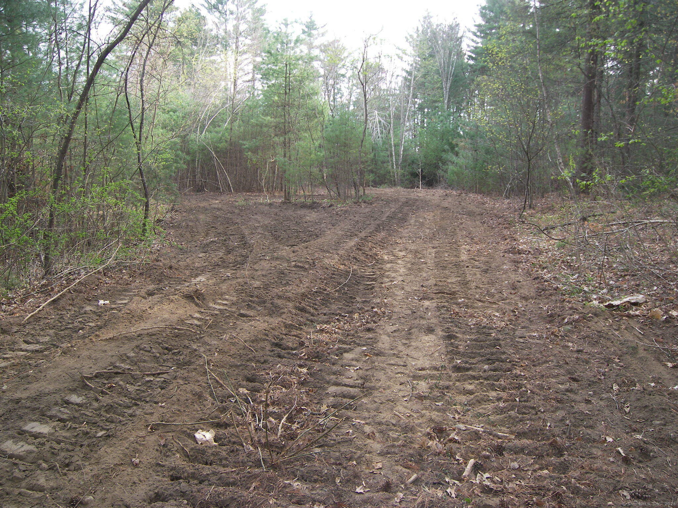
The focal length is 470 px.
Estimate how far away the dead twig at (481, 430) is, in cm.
295.7
